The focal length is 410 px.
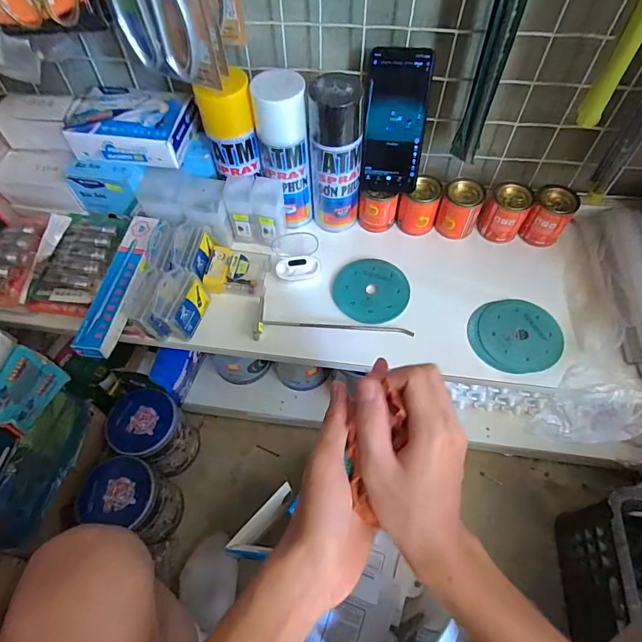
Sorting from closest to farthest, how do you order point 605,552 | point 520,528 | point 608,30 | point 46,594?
1. point 46,594
2. point 608,30
3. point 605,552
4. point 520,528

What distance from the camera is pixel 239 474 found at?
81.2cm

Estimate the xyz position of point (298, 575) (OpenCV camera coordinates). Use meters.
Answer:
(-0.014, 0.157, 0.253)

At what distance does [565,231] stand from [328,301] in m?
0.360

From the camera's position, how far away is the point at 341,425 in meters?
0.284

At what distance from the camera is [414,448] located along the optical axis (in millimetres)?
273

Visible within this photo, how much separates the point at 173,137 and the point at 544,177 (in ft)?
1.737

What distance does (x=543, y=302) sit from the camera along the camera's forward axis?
1.845 feet

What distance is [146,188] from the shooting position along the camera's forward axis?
54.7 cm

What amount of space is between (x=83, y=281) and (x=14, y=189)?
21.0 centimetres

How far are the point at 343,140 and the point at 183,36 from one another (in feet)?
0.641

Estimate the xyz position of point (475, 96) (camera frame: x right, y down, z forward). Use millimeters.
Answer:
(174, -253, 461)

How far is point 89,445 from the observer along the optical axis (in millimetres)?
653

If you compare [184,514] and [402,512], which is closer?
[402,512]

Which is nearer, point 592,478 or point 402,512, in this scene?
point 402,512

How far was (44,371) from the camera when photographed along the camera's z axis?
52.2 cm

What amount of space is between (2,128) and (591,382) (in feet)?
2.696

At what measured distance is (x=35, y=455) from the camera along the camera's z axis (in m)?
0.554

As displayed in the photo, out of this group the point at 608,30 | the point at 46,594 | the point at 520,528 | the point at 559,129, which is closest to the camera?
the point at 46,594

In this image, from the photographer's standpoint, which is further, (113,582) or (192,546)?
(192,546)

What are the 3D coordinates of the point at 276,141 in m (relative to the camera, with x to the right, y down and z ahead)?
(-0.053, -0.217, 0.495)

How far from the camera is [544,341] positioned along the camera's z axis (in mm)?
517

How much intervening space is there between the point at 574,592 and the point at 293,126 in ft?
2.708
